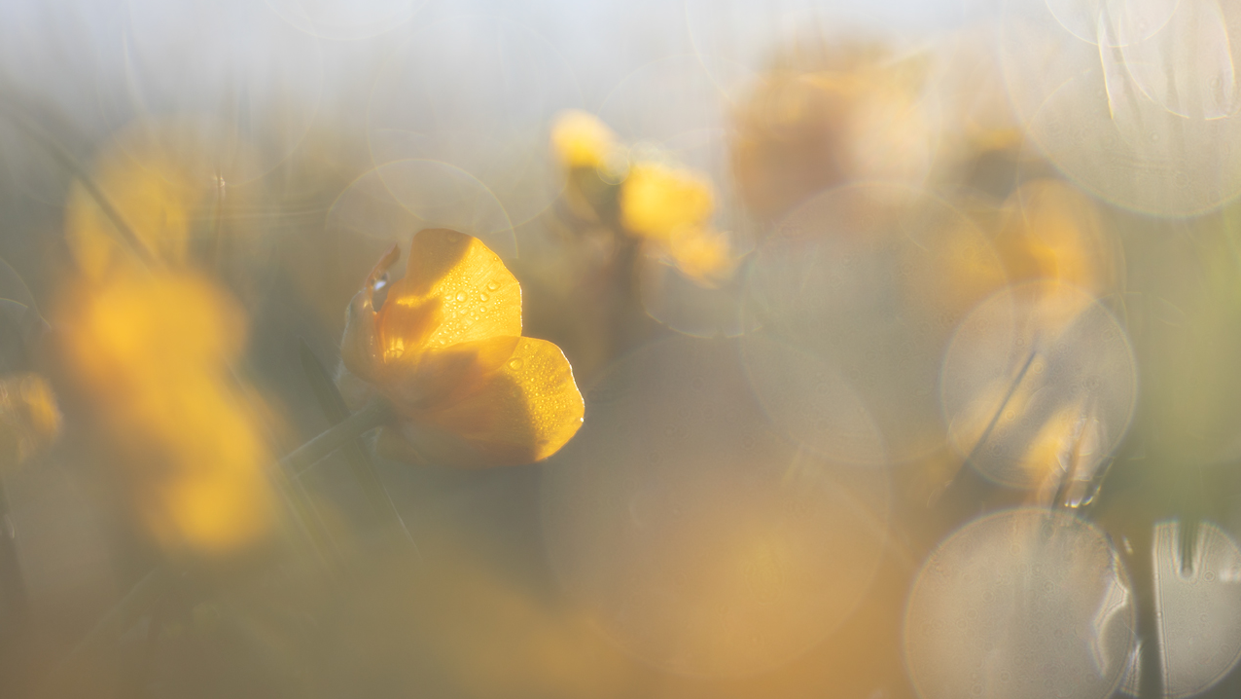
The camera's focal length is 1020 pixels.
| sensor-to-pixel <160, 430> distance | 7.2 cm |
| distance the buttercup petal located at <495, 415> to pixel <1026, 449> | 4.0 cm |
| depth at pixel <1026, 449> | 7.6 cm |
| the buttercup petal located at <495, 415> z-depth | 6.4 cm |
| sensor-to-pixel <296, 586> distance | 6.9 cm |
